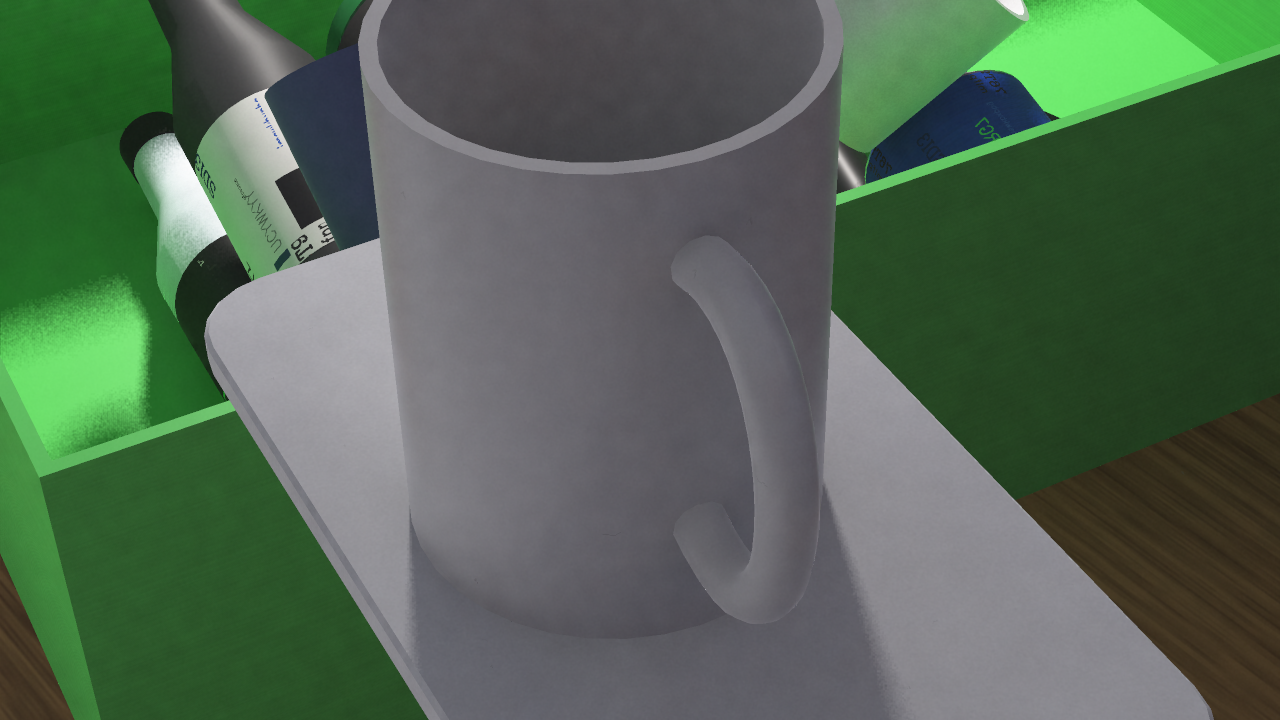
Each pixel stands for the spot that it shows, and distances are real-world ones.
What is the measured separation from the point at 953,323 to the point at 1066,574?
38.4 cm

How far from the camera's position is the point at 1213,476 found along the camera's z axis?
88.8 centimetres

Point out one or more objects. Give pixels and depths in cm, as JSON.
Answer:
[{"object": "mug", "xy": [608, 298], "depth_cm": 36.1}]

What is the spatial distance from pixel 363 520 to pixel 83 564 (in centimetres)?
26.7

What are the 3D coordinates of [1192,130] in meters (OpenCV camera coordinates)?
(0.190, -0.079, 0.802)

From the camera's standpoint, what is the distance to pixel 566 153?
0.433 m

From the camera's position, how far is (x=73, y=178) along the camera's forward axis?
1.041 m

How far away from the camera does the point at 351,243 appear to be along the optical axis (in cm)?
74.3

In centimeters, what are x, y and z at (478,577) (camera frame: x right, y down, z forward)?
(-2.9, 3.8, 41.3)

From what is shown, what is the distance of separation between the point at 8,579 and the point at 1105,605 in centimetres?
54.3

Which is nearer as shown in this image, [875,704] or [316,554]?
[875,704]

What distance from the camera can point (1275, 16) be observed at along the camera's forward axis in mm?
1047

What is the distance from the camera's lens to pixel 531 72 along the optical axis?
42.0 centimetres

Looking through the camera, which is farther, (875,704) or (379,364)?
(379,364)

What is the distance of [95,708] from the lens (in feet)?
2.366

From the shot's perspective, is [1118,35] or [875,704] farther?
[1118,35]

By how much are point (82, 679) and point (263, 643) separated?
0.057 m

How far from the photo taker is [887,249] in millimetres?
763
